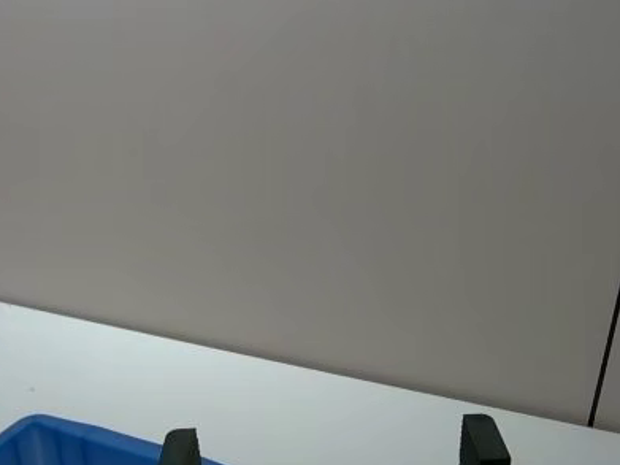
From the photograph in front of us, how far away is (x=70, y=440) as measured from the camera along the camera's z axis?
0.421 meters

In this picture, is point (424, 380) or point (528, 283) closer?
point (528, 283)

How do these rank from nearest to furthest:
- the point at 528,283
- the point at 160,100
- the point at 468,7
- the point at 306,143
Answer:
the point at 468,7 → the point at 528,283 → the point at 306,143 → the point at 160,100

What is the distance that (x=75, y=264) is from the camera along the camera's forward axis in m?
0.721

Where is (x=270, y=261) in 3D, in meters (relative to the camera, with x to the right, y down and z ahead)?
(-0.039, 0.029, 0.624)

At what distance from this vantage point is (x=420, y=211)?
552 mm

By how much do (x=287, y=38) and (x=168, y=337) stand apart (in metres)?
0.349

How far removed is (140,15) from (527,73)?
0.356m

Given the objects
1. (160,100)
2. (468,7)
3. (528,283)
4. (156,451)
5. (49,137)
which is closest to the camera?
(156,451)

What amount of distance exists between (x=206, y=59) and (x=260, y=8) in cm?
7.0

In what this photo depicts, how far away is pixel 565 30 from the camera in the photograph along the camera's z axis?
1.546 feet

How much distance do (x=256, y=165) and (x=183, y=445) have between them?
0.461 meters

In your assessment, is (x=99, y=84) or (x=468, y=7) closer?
(x=468, y=7)

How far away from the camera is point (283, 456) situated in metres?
0.509

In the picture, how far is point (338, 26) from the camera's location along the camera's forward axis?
53.5cm

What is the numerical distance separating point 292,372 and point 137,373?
156mm

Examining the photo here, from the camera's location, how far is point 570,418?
1.809 feet

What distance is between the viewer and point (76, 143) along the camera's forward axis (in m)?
0.670

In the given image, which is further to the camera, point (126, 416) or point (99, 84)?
point (99, 84)

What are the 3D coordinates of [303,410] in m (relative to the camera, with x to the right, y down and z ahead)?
(-0.006, 0.165, 0.569)

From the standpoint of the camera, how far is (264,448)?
519 mm

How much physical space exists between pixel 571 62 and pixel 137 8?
389 millimetres

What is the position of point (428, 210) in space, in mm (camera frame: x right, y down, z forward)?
(104, -19, 548)
